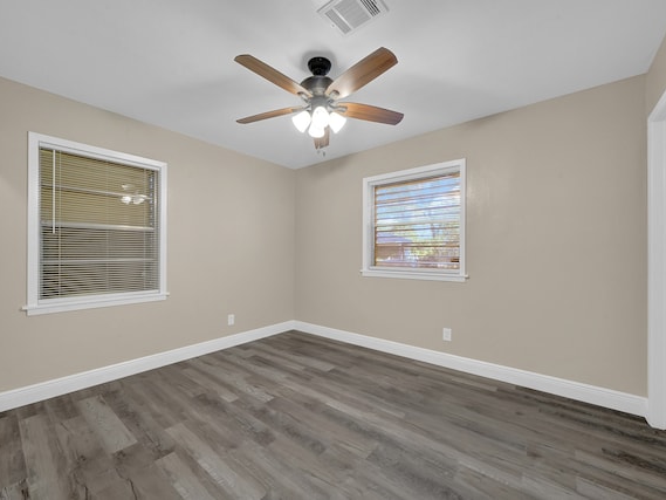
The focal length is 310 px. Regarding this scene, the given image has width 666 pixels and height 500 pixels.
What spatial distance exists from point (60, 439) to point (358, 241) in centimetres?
330

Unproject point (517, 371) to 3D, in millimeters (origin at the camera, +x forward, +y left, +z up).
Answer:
(2898, -1715, -1129)

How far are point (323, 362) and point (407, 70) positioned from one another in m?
2.91

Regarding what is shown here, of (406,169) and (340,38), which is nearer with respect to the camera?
(340,38)

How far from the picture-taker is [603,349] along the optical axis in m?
2.52

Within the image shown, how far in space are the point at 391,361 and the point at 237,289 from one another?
7.07ft

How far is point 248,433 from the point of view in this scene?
2.15 meters

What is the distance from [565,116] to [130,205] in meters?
4.20

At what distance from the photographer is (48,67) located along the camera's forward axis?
7.44 feet

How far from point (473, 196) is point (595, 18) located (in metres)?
1.59

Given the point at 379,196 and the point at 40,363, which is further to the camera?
the point at 379,196

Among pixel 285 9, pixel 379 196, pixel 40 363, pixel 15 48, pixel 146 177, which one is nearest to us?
pixel 285 9

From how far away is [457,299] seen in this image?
129 inches

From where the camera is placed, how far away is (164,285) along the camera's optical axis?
3.40 metres

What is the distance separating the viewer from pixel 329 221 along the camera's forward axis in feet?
14.6

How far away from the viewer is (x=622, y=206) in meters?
2.45

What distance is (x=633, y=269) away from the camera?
240cm

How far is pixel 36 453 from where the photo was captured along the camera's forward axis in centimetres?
192

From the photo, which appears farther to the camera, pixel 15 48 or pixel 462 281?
pixel 462 281

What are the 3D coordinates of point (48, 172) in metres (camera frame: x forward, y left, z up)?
(2.68, 2.47, 0.67)

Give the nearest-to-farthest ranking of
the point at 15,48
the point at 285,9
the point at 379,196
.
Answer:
the point at 285,9
the point at 15,48
the point at 379,196

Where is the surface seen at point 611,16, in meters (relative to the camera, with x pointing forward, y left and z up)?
(1.80, -1.60, 1.33)

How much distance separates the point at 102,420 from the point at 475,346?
129 inches
